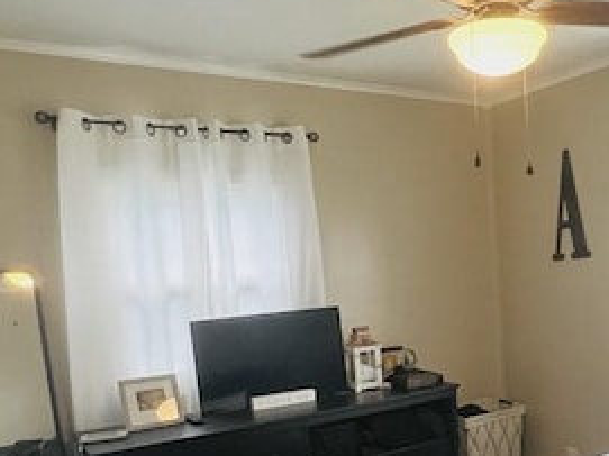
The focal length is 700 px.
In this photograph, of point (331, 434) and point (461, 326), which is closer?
point (331, 434)

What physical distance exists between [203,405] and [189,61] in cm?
166

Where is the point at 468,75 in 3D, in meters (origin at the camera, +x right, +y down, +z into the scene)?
(0.95, -0.86, 4.04)

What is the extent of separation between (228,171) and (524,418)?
2.30 meters

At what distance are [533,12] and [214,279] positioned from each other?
2.13 m

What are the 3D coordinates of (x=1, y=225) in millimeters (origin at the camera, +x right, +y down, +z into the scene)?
(-1251, 19, 3364)

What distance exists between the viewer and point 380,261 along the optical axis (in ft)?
13.6

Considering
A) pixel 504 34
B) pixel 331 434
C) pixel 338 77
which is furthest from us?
pixel 338 77

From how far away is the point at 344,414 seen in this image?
129 inches

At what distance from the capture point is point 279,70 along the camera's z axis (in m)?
3.92

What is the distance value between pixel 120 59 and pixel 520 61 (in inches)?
86.0

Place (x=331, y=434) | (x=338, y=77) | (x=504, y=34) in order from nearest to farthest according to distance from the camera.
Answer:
(x=504, y=34)
(x=331, y=434)
(x=338, y=77)

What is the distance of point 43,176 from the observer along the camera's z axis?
11.3 feet

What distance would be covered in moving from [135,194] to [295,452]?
4.63ft

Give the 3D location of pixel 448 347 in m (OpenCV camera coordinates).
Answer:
(0.91, 0.75, 4.29)

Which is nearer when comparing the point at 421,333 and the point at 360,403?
the point at 360,403

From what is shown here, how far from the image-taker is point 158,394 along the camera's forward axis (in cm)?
335

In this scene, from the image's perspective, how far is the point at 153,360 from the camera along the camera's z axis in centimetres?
350

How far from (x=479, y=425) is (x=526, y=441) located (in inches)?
20.2

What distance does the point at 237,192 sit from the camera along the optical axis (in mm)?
3758

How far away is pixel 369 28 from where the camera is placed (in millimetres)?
3177

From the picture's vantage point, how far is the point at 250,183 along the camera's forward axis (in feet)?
12.4

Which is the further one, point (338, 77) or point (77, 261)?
point (338, 77)
